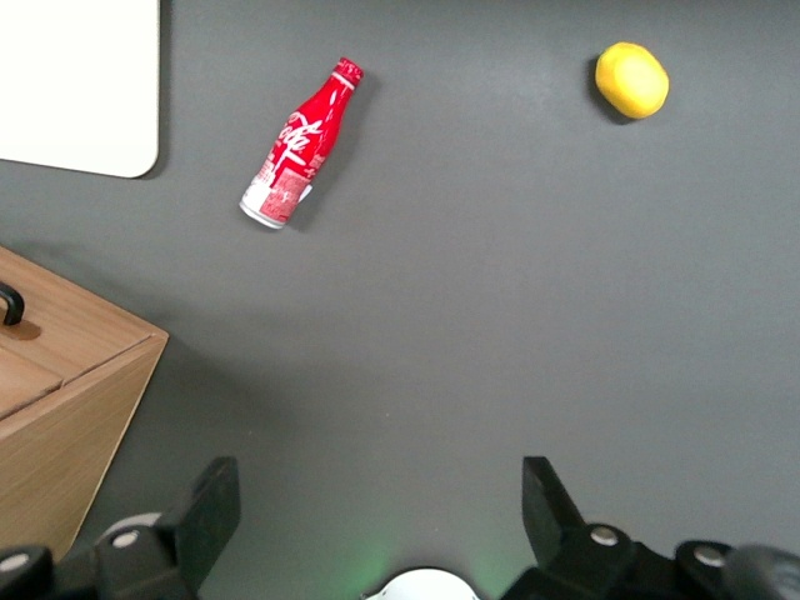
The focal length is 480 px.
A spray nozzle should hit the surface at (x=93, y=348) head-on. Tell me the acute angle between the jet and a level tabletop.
Approximately 0°

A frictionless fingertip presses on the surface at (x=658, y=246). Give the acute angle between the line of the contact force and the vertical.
Approximately 0°

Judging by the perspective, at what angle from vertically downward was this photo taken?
Approximately 14°

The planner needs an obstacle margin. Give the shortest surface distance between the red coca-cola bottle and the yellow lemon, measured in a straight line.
Approximately 24.0 cm

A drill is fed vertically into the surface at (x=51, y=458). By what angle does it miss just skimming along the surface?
Approximately 1°

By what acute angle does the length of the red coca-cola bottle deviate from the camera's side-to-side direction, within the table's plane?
Approximately 56°

